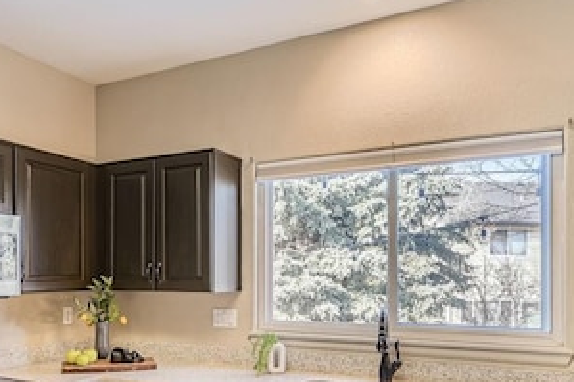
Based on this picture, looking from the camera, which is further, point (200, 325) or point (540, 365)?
point (200, 325)

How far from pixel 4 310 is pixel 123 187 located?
97 centimetres

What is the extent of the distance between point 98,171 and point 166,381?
137 cm

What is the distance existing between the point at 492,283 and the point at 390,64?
3.95 ft

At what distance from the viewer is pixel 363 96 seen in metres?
3.12

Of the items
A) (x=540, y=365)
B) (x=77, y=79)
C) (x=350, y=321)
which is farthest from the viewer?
(x=77, y=79)

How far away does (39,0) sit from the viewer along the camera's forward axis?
2717mm

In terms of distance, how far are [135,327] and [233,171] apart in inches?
47.7

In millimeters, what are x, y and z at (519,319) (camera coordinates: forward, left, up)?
(2752, -1080, -617)

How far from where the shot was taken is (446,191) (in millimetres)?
2979

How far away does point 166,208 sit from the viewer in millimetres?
3161

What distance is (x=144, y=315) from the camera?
11.5 ft

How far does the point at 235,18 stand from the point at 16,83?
1.36 m

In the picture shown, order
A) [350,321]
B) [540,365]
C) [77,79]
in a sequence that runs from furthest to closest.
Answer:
1. [77,79]
2. [350,321]
3. [540,365]

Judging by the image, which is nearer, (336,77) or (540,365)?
(540,365)

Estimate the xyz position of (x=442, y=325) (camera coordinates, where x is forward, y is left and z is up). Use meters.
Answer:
(2.88, -0.77, -0.68)

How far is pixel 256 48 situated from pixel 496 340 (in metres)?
2.04

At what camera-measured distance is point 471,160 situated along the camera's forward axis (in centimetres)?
288

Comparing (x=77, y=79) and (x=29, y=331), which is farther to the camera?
(x=77, y=79)

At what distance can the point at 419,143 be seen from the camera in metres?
2.96

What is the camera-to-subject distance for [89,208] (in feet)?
10.8

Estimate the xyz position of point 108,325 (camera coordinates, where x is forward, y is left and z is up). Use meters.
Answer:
(3.30, 1.09, -0.82)

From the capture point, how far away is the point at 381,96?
308cm
